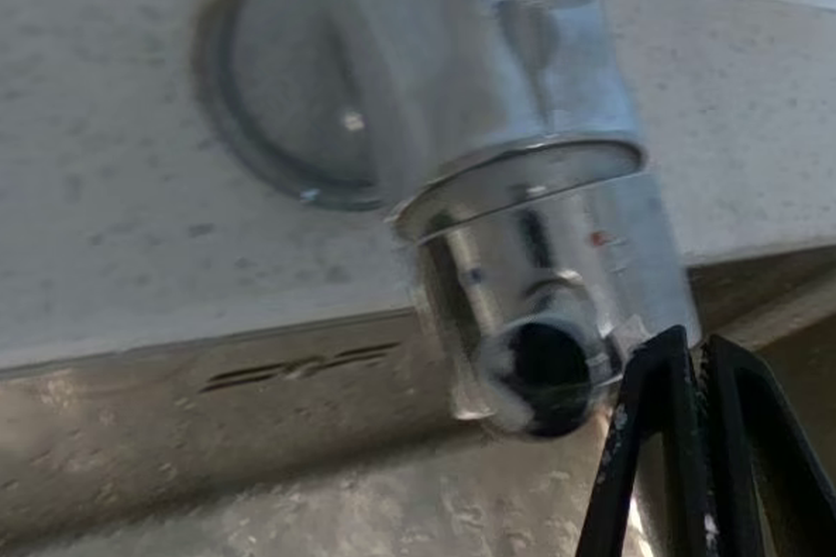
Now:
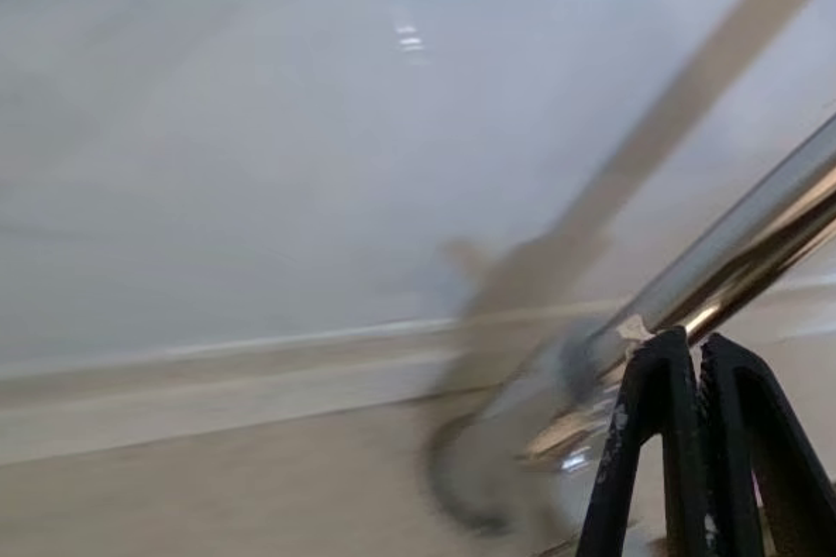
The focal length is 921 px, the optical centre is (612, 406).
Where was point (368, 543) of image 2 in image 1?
[62, 176]
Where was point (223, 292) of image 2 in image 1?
out of view
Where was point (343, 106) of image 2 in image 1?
out of view
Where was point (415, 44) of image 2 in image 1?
out of view
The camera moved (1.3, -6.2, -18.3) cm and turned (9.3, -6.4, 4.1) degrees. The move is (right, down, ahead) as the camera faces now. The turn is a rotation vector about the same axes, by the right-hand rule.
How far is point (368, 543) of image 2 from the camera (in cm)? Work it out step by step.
In image 1: (62, 176)
Lens distortion: small
With the camera's turn undone = (62, 176) rotated by (-9.3, 6.4, -4.1) degrees = (195, 371)
Disparity in x = 195 - 368 = -173 px
Pixels from centre = 195 - 612 = -417 px
Depth = (focal length · move right - pixels from centre · move ahead) / disparity = (921 · 1.3 - (-417) · (-18.3)) / (-173) = (1197.3 - 7631.1) / (-173) = -6433.8 / (-173) = 37.2 cm
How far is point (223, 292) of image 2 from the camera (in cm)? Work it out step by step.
In image 1: out of view, so can't triangulate
Depth ≈ 29.6 cm
